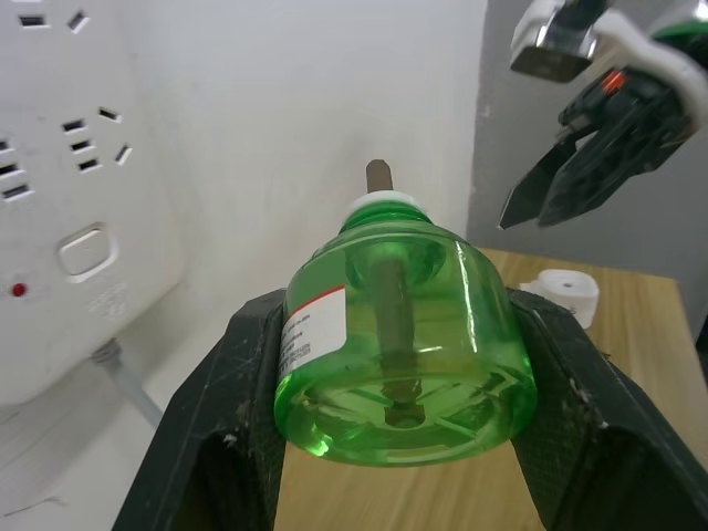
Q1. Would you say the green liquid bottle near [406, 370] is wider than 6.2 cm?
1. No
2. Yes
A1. 1

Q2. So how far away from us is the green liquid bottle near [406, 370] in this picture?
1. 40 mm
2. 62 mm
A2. 2

